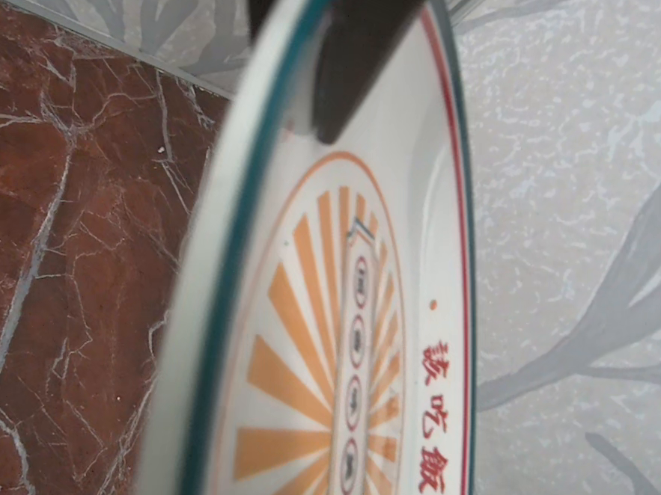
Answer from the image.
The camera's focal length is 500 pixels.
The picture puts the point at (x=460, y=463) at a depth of 201 mm.
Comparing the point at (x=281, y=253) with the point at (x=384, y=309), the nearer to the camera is the point at (x=281, y=253).
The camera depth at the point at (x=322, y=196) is 104 mm.
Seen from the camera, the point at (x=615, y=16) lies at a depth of 554 mm.
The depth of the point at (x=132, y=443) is 292 mm.
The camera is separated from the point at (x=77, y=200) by 339 mm.
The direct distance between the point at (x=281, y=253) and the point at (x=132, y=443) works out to 261 mm.
